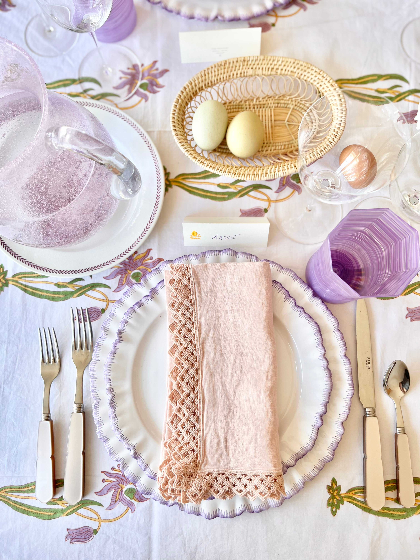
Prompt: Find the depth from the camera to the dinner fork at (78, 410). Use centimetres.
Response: 52.0 centimeters.

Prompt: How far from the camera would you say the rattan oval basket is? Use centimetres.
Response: 59.0 centimeters.

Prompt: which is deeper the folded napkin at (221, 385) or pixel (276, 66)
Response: Pixel (276, 66).

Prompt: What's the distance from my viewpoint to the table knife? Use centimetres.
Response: 50.8 centimeters.

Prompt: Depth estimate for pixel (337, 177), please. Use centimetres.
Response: 50.3 centimeters.

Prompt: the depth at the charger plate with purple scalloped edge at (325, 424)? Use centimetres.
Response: 49.9 centimeters.

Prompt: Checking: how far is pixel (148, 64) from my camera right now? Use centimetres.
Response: 62.3 centimeters.

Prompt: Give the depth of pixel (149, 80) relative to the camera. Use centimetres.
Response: 61.8 centimeters.

